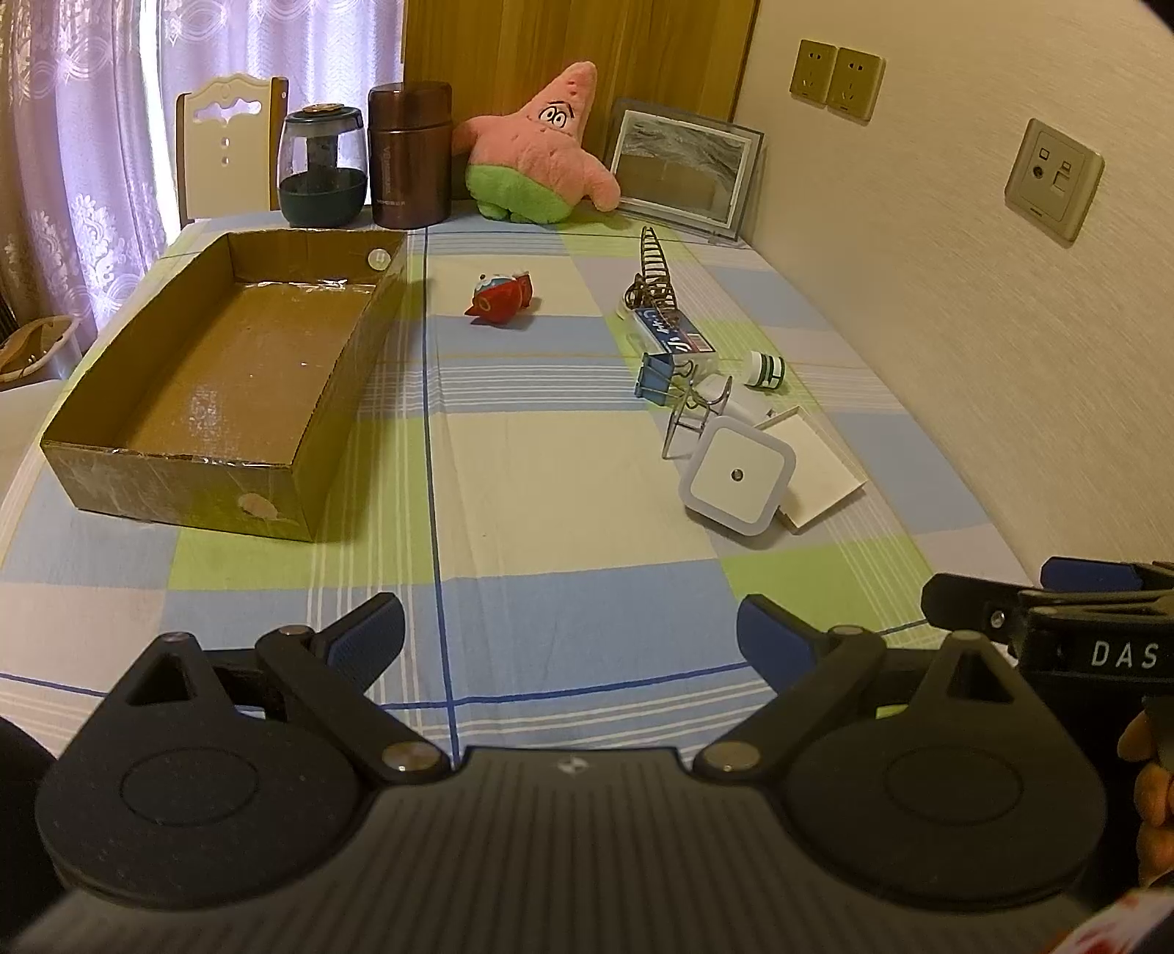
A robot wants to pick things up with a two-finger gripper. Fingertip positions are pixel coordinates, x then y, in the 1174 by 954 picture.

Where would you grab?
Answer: [[671, 455], [796, 509]]

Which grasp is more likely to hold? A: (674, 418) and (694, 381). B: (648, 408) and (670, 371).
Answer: B

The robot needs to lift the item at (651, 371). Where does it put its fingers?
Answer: [[617, 373], [690, 407]]

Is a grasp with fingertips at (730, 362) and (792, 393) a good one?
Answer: Yes

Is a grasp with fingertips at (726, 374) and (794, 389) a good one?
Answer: Yes

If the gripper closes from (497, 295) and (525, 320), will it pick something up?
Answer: Yes

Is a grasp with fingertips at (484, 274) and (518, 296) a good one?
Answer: No

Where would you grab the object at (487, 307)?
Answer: [[449, 305], [541, 312]]

